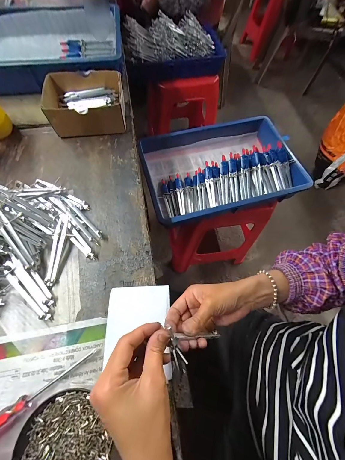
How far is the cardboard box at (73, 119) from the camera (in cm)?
46.4
